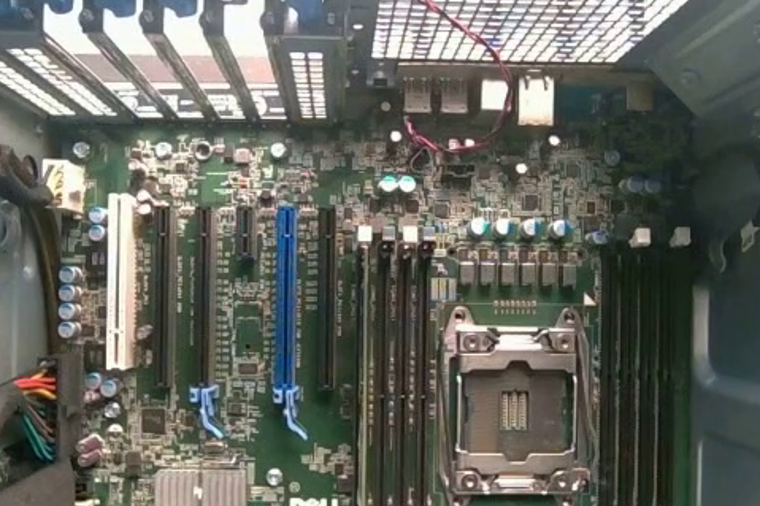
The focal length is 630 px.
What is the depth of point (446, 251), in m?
0.320
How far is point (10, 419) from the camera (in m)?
0.269
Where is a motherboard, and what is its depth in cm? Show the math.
Location: (335, 325)
Endpoints: (85, 370), (687, 362)
Apparent size = √((687 - 85)² + (370 - 362)²) = 602 px
Actual size ≈ 30.7 cm
Depth = focal length × actual size / apparent size = 630 × 30.7 / 602 = 32.1 cm
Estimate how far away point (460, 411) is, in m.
0.315
